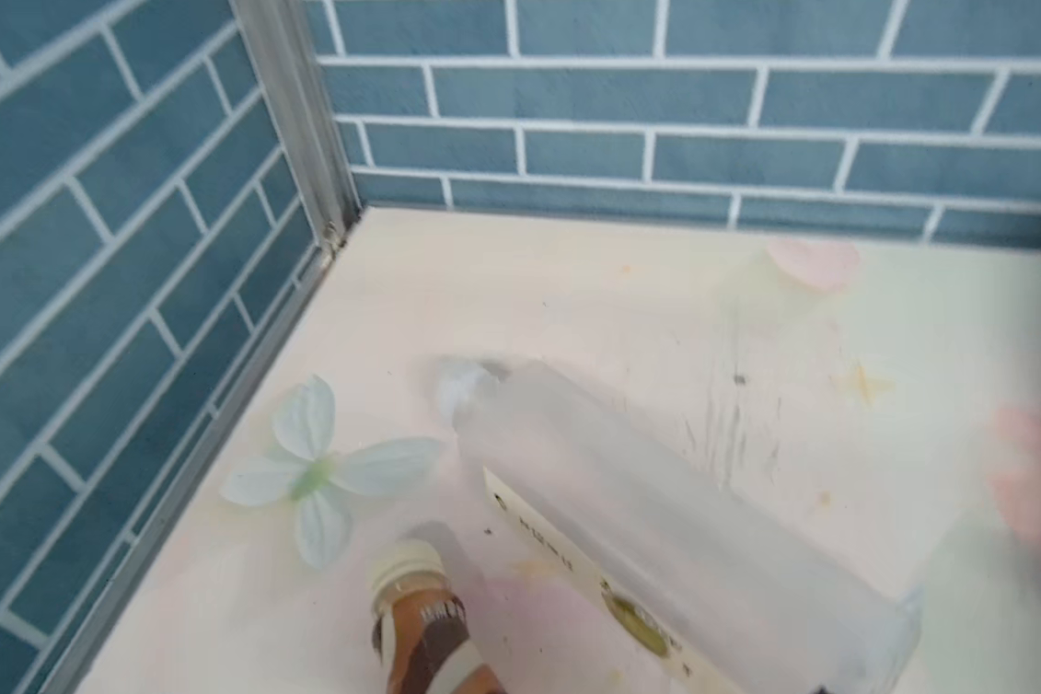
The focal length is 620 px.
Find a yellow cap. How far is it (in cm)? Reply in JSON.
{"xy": [411, 556], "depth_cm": 26.7}
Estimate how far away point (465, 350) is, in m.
0.367
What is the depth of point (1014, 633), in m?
0.242
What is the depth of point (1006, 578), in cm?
25.5
